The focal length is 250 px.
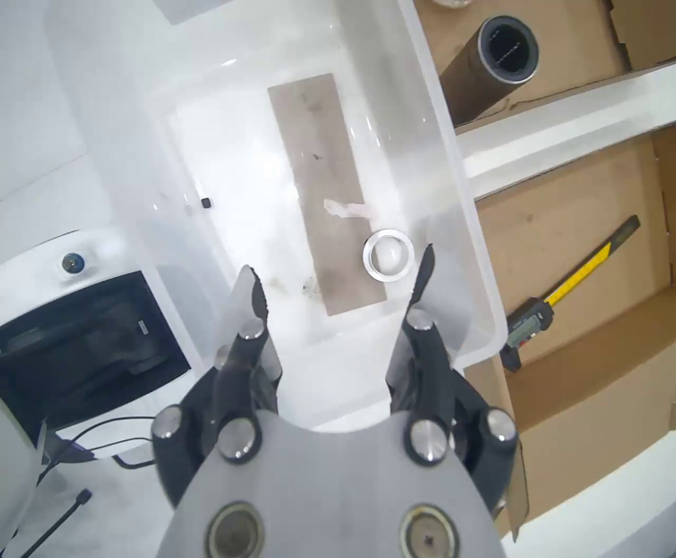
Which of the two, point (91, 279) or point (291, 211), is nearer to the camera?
point (291, 211)

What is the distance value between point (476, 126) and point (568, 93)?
4.35 inches

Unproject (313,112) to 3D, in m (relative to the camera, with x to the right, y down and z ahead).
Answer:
(-0.021, -0.139, 0.221)

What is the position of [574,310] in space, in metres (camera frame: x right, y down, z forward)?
(0.276, 0.049, 0.279)

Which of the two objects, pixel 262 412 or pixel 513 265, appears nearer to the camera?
pixel 262 412

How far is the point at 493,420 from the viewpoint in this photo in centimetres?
6.8

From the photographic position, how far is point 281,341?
0.826ft

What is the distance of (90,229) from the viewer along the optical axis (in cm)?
58.0

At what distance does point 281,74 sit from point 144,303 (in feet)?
2.460

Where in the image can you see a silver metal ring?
(388,233)

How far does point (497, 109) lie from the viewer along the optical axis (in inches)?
9.23

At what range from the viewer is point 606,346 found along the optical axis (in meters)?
0.261

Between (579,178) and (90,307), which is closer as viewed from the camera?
(579,178)

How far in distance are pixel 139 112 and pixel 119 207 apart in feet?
0.412

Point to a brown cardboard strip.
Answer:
(322, 174)

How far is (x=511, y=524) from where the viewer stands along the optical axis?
26.9 cm

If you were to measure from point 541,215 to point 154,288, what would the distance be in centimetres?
34.6

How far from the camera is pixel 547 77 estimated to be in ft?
0.767

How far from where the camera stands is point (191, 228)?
22.7 centimetres
